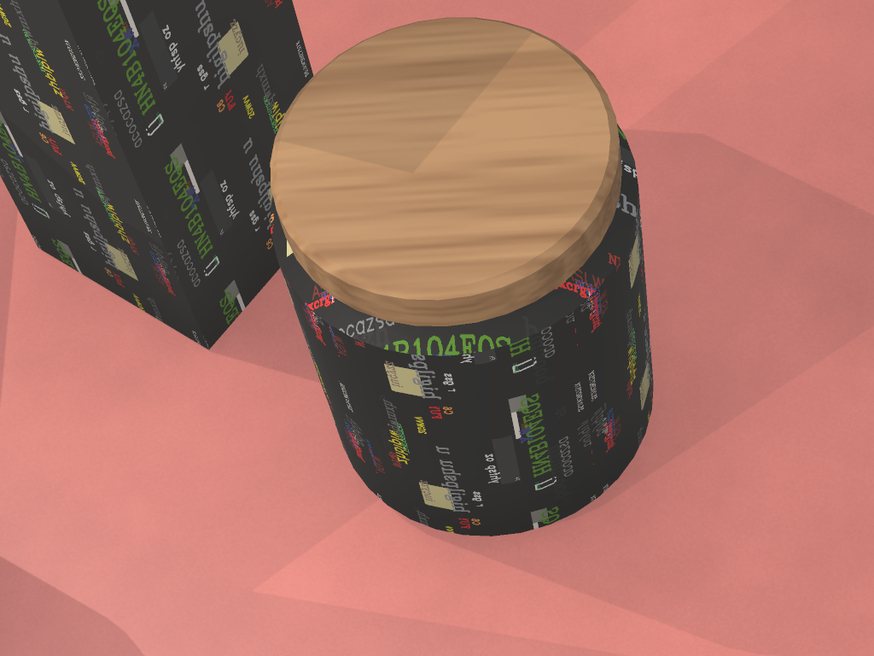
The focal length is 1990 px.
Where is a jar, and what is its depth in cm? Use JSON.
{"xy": [468, 272], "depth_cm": 44.3}
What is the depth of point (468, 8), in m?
0.642
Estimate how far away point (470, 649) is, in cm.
52.4
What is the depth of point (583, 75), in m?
0.468
